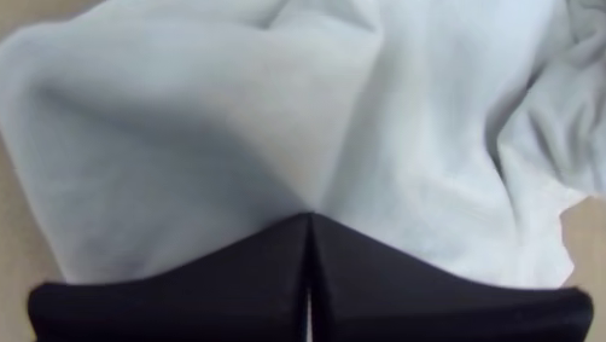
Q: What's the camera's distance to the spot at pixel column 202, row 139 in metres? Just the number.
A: 0.098
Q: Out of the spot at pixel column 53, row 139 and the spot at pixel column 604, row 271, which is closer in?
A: spot at pixel column 53, row 139
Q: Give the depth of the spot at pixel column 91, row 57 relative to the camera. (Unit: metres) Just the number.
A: 0.090
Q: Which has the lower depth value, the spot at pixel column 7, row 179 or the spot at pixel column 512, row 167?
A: spot at pixel column 7, row 179
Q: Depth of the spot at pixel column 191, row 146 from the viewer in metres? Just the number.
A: 0.099
